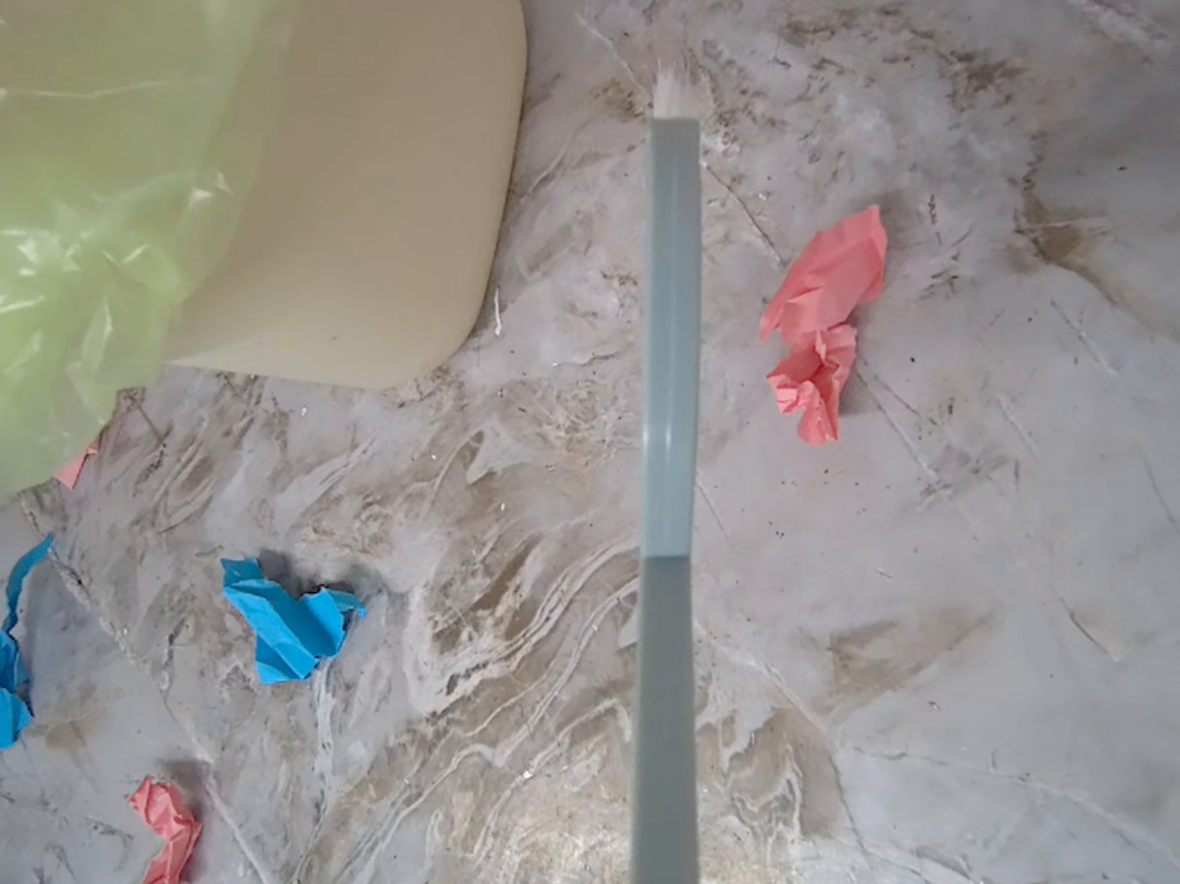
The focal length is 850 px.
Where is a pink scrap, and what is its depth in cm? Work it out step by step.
Pixel: (837, 276)
Endpoints: (790, 414), (847, 218)
Apparent size = sqrt((847 - 790)**2 + (414 - 218)**2) = 204 px
Real size ~ 6.6 cm
Depth = focal length * real size / apparent size = 850 * 6.6 / 204 = 27.5 cm
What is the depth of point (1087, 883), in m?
0.27
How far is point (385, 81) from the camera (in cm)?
26.2
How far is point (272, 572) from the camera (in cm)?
40.4
